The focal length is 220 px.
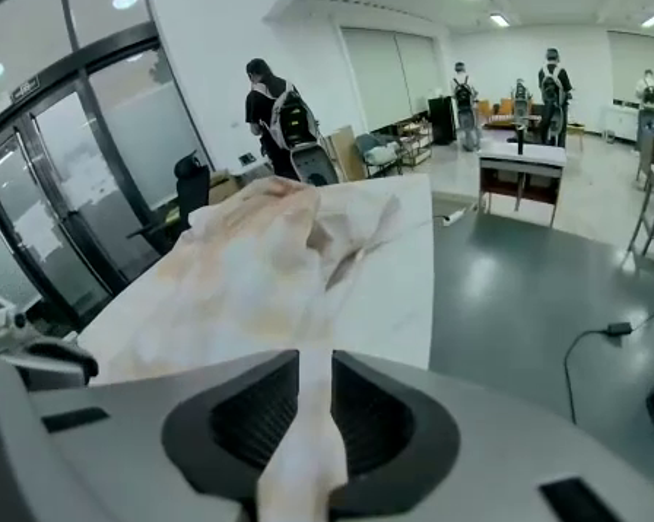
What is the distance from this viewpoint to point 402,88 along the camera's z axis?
3.62m

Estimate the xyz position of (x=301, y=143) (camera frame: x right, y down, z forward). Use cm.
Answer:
(-18.6, -87.1, 148.8)

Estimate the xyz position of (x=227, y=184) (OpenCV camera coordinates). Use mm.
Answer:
(-1014, -771, 2020)

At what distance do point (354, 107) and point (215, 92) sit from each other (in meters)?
2.07

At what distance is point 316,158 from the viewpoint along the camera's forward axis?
4.972 ft

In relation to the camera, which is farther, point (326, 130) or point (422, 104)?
point (422, 104)

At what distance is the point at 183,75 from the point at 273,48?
1.15 metres

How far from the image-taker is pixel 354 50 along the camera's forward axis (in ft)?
8.82

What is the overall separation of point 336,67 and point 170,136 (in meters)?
2.48

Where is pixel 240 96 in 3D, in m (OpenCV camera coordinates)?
(-0.973, -1.843, 1.987)

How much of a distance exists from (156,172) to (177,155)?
1.036 feet

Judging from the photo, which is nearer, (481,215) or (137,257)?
(481,215)

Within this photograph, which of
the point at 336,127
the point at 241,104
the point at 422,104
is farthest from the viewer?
the point at 422,104

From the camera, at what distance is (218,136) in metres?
2.04

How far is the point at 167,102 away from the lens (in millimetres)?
1772

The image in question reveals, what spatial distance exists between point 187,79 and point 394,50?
13.032ft

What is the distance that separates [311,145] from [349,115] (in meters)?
2.04

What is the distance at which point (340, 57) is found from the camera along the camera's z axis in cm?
250.4

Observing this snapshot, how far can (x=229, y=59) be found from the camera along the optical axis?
1.74m

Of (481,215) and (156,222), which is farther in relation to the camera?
(156,222)

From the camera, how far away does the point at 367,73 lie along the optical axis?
2998 millimetres

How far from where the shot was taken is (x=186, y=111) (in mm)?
1936

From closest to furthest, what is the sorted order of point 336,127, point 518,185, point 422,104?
point 518,185 → point 336,127 → point 422,104
